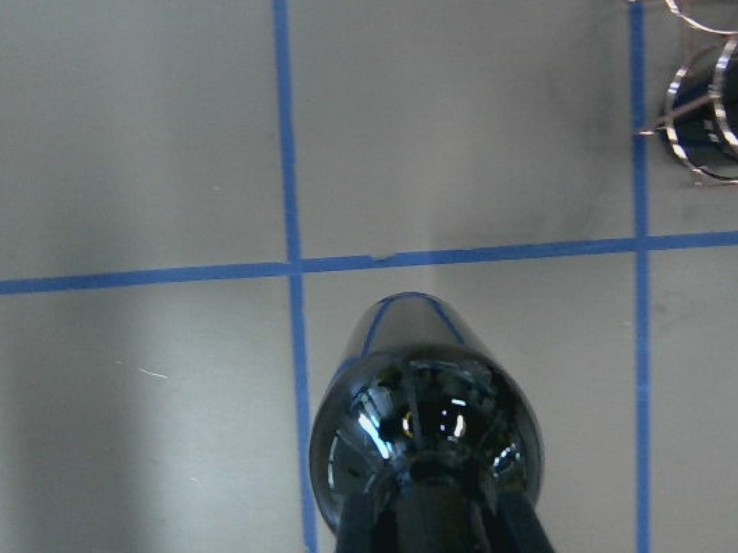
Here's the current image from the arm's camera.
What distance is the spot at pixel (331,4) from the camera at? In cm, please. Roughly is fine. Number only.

45

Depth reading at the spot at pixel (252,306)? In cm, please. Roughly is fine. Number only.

46

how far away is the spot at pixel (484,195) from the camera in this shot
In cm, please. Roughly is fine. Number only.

45

